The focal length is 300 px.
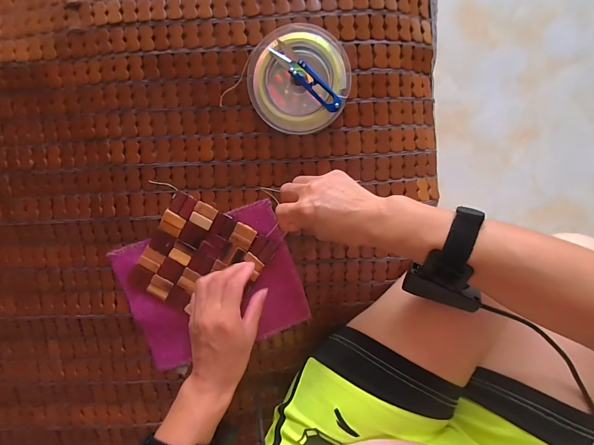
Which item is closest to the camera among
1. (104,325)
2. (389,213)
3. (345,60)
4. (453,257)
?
(453,257)

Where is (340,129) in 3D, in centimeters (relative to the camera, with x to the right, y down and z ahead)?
(5.3, -11.3, 36.3)

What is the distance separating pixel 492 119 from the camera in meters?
0.690

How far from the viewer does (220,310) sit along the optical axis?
1.058 feet

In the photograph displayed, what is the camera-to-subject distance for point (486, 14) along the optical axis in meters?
0.654

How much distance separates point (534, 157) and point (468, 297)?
0.601m

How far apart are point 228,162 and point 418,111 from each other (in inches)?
9.75

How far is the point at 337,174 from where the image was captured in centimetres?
32.9

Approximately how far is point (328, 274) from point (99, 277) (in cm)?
30.7

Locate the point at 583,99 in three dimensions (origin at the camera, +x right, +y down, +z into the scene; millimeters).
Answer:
(661, -285, 692)

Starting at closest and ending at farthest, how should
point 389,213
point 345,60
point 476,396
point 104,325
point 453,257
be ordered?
1. point 453,257
2. point 389,213
3. point 345,60
4. point 476,396
5. point 104,325

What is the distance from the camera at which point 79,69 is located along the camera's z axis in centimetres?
36.9

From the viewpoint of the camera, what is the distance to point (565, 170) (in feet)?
2.307

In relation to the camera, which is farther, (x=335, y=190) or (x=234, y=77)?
(x=234, y=77)

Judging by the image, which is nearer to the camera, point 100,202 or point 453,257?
point 453,257

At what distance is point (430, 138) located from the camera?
1.265 ft

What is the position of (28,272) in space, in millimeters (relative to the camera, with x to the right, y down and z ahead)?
(-363, 68, 407)

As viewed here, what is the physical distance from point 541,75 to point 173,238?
84.5cm

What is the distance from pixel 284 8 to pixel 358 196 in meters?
0.238

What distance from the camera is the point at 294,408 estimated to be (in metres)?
0.369

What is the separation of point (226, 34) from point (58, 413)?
55.2 cm

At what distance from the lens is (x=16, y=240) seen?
40.2cm

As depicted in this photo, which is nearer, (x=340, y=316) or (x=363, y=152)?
(x=363, y=152)
